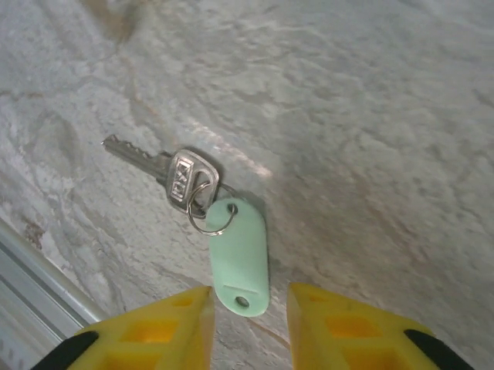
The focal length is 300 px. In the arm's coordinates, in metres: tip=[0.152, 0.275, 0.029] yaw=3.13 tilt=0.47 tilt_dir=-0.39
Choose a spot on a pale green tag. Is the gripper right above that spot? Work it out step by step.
Pale green tag: at (241, 259)
Where the gripper would land: (264, 280)
Offset right in the picture: about -0.008 m
Offset up in the picture: about 0.007 m
Picture right, in the arm's axes = (cos(yaw), sin(yaw)) = (cos(3.13), sin(3.13)) = (-1.000, 0.012)
Picture up, in the arm's axes = (-sin(yaw), cos(yaw)) = (-0.012, -1.000)
Move = offset right * picture right + offset up * picture up = -0.008 * (-1.000, 0.012) + 0.007 * (-0.012, -1.000) = (0.008, -0.007) m
Goal = tip + move = (0.152, 0.275) + (0.008, -0.007) = (0.160, 0.268) m
Distance to move = sqrt(0.008^2 + (-0.007)^2) = 0.011 m
Lined up (within 0.02 m)? 0.011 < 0.02, so yes
